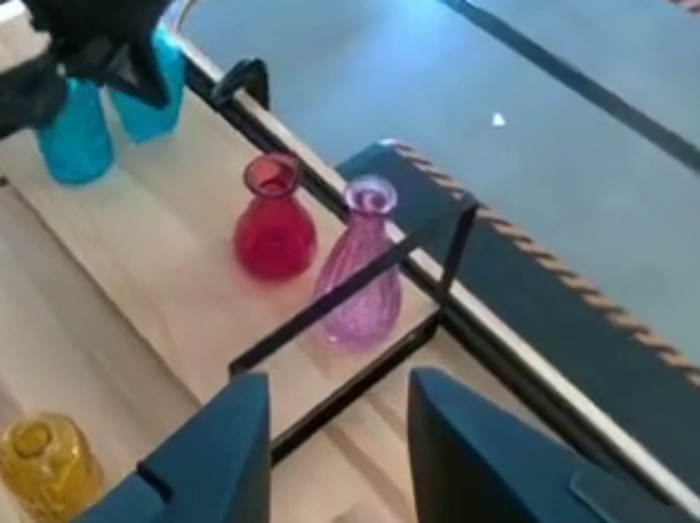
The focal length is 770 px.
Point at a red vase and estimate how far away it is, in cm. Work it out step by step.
Pixel: (272, 232)
Edge pixels: (241, 216), (307, 216)
Apparent span = 307 - 241 = 66 px
Physical span: about 5.1 cm
Depth = focal length * physical span / apparent span = 770 * 5.1 / 66 = 59.5 cm
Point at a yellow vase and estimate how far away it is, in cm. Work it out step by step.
Pixel: (48, 462)
Edge pixels: (15, 494), (85, 438)
Apparent span = sqrt((85 - 15)^2 + (494 - 438)^2) = 90 px
Physical span: about 5.6 cm
Depth = focal length * physical span / apparent span = 770 * 5.6 / 90 = 47.9 cm
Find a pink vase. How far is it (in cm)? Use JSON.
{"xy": [357, 326], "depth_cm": 57.4}
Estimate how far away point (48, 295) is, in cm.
68.3
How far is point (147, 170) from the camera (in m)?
0.711
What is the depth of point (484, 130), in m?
1.986
